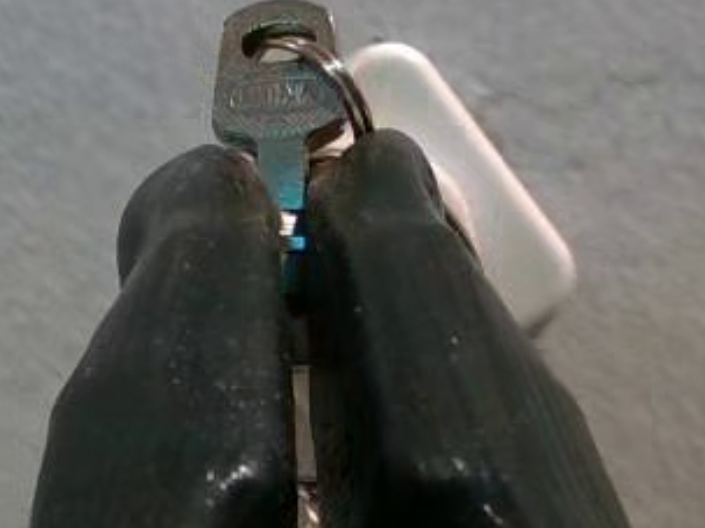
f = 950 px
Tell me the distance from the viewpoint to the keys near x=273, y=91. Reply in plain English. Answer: From where the picture was taken, the keys near x=273, y=91 is about 11.4 centimeters away.
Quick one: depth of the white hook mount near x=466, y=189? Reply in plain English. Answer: The range from the camera to the white hook mount near x=466, y=189 is 12.0 centimeters.
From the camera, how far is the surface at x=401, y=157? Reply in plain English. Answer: The z-distance from the camera to the surface at x=401, y=157 is 10.6 centimeters.
